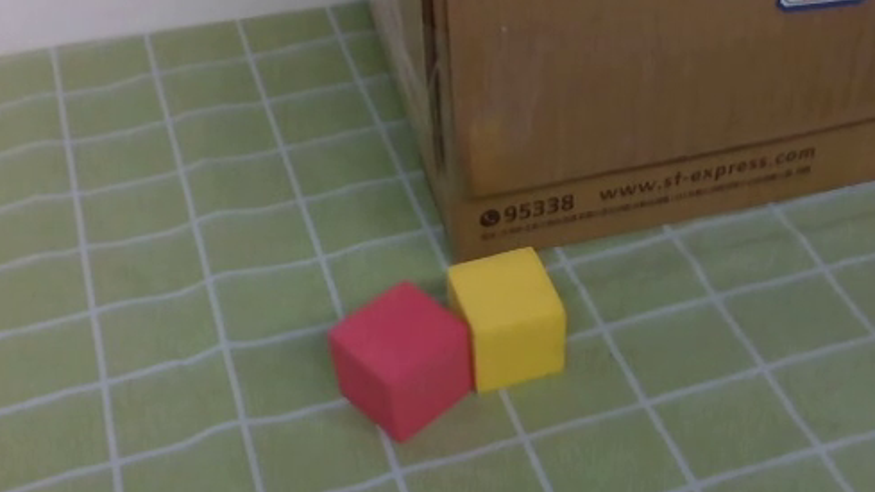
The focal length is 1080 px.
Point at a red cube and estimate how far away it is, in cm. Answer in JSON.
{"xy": [401, 351], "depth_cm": 38.4}
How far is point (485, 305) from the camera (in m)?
0.398
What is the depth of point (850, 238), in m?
0.467
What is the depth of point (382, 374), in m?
0.378
